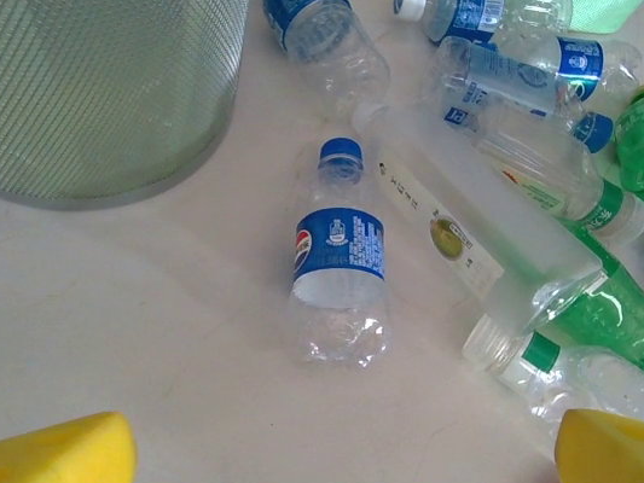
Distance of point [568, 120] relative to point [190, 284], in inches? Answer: ~12.7 inches
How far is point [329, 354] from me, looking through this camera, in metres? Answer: ~0.269 metres
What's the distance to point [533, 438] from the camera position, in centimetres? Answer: ~30.3 centimetres
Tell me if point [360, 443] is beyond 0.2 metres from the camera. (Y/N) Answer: Y
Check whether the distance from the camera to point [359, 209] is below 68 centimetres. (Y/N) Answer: Y
